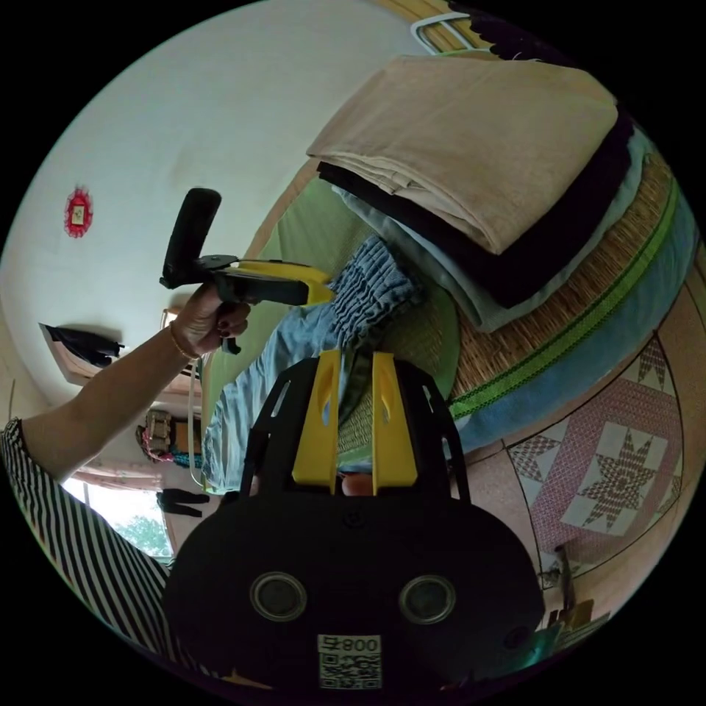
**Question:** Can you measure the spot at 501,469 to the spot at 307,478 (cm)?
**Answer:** 83.3

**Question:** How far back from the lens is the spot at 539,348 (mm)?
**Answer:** 123

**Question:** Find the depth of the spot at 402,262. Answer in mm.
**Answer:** 230

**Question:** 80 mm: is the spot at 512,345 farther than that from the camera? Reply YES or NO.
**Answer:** YES

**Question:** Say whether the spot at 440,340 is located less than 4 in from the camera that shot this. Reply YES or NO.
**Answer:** NO

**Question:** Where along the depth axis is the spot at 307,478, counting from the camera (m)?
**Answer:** 0.060

